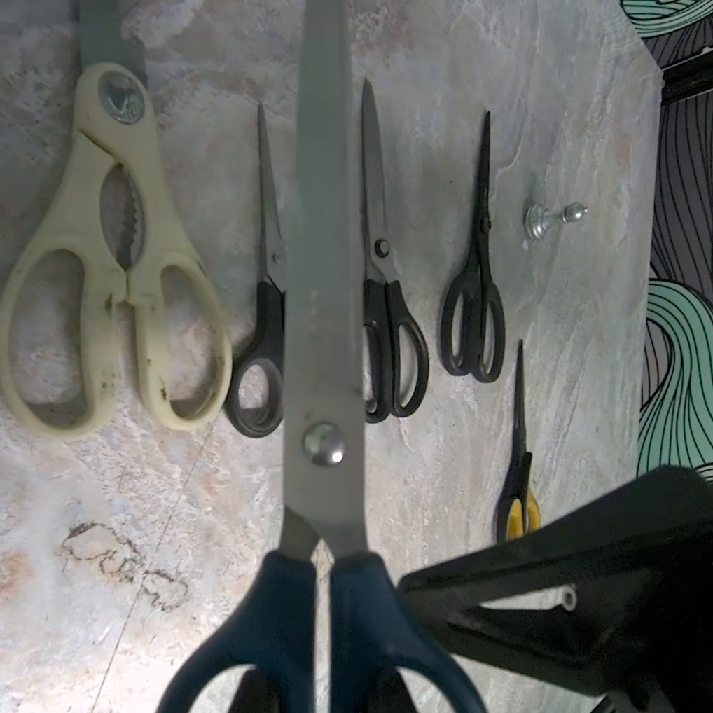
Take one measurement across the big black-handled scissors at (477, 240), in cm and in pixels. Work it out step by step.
Physical size ≈ 17.3 cm
Edges: (470, 375), (484, 119)
Apparent size = √((484 - 470)² + (375 - 119)²) = 256 px
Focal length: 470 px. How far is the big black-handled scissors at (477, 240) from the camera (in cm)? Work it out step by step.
Distance from the camera = focal length × physical size / apparent size = 470 × 17.3 / 256 = 31.8 cm
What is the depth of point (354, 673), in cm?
9.9
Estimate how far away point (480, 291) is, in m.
0.33
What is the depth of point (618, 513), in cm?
12.8
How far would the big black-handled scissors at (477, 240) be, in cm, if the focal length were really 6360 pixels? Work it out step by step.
Distance from the camera = focal length × physical size / apparent size = 6360 × 17.3 / 256 = 429.8 cm
